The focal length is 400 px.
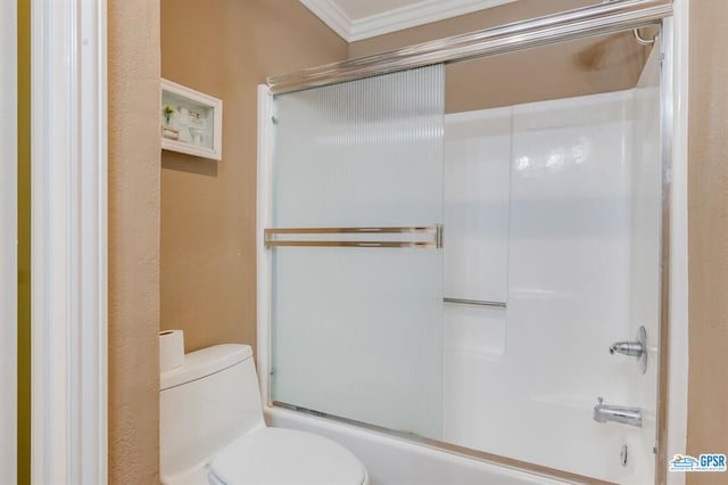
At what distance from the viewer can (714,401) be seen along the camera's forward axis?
86 centimetres

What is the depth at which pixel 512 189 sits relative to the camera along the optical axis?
210 cm

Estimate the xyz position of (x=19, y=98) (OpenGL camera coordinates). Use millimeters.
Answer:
(-516, 216, -595)

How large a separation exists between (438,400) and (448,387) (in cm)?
76

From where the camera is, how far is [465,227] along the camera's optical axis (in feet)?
7.30

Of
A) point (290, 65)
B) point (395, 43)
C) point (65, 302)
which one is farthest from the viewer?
point (395, 43)

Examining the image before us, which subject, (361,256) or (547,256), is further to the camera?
(547,256)

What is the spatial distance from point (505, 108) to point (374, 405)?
1.62 metres

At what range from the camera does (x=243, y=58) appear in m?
1.66

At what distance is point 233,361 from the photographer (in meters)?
1.48

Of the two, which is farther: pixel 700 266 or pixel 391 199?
pixel 391 199

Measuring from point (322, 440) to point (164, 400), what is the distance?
1.76ft

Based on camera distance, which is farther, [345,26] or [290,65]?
[345,26]

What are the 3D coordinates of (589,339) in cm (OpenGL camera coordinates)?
(111, -48, -195)

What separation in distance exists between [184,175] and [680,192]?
61.0 inches

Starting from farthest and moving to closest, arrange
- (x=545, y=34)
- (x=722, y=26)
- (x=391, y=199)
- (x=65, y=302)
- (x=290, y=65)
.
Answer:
(x=290, y=65), (x=391, y=199), (x=545, y=34), (x=722, y=26), (x=65, y=302)

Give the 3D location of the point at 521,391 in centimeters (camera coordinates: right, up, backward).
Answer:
(82, -77, -207)

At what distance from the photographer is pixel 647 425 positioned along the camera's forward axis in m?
1.34

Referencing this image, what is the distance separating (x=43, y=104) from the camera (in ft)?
1.96

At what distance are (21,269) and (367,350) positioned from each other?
3.96ft

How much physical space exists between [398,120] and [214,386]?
3.83 feet

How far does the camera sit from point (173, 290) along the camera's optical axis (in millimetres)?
1389

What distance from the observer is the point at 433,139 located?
4.66 ft
